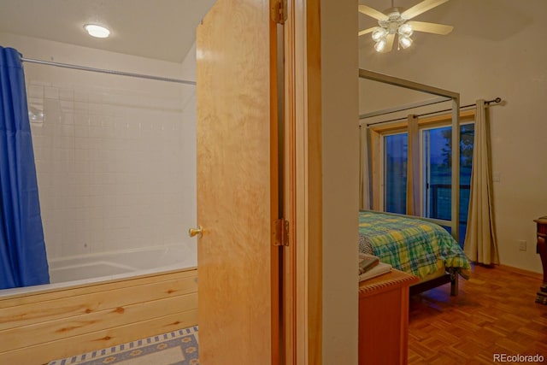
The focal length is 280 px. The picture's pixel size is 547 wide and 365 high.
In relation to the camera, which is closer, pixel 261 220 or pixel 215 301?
pixel 261 220

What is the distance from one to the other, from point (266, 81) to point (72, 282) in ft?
6.10

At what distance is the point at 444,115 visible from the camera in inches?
150

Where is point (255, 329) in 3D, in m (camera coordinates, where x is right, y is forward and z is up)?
(-0.06, 0.97, -0.51)

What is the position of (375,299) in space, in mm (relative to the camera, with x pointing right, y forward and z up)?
(378, 1043, -434)

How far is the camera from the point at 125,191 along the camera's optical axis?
2.97 metres

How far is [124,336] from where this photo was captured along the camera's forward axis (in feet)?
6.27

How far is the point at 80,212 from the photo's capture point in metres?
2.78

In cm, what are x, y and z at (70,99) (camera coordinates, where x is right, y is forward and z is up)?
(-198, 274, 81)

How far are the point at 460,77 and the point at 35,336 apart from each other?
492 cm

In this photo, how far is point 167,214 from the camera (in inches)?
125

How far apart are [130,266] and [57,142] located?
1389 mm

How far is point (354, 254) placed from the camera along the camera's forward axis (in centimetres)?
89

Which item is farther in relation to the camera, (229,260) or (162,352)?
(162,352)

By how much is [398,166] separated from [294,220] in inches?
178

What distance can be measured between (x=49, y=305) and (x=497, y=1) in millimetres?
5212

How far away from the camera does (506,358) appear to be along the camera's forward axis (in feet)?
5.73

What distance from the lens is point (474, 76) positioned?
3.54m

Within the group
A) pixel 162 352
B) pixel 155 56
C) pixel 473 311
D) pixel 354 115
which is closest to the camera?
pixel 354 115

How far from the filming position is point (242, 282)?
3.47 feet

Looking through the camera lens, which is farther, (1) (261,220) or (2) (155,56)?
(2) (155,56)

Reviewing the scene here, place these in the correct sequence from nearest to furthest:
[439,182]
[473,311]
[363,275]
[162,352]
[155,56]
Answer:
[363,275] → [162,352] → [473,311] → [155,56] → [439,182]

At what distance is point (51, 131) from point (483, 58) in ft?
16.0
